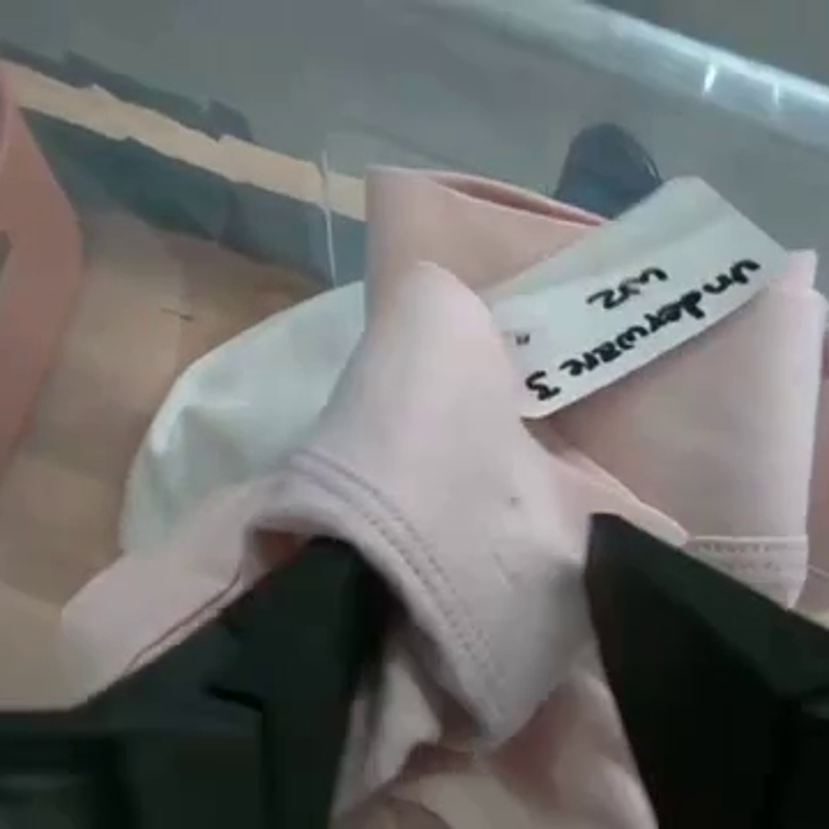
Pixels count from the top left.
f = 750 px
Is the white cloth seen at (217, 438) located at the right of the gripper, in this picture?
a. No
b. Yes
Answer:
a.
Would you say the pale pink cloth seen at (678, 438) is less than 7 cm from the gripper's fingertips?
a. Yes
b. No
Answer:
a.
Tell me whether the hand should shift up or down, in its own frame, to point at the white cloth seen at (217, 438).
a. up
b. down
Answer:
b.
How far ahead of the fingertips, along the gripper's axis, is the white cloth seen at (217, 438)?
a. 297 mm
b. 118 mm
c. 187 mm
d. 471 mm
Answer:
b.
